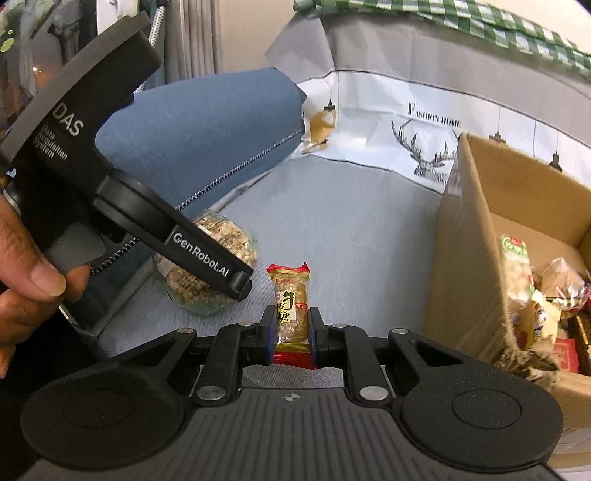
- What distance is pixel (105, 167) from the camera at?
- It's 9.5 centimeters away.
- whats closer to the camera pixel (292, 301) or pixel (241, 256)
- Pixel (292, 301), by the look of it.
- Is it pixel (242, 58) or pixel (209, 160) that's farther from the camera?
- Probably pixel (242, 58).
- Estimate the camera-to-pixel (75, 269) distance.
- The depth is 10.9 centimeters.
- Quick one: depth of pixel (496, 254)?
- 11.3 centimeters.
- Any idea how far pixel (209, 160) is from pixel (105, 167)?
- They're about 25.4 centimeters apart.
